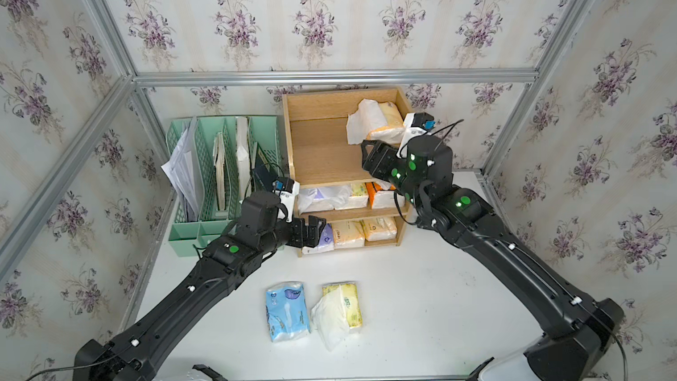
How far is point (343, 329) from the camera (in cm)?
81.8
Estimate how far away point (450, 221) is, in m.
0.504
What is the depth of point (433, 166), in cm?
49.7
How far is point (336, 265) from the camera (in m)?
0.991
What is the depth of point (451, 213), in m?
0.496
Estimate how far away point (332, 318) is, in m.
0.831
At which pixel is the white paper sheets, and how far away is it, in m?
(190, 187), 0.911 m
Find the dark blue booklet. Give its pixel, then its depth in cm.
(265, 180), 103.4 cm
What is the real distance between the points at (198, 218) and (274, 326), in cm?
39.6
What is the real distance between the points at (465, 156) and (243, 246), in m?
0.984
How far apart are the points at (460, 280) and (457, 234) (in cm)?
53.8
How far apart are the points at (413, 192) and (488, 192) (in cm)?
79.3
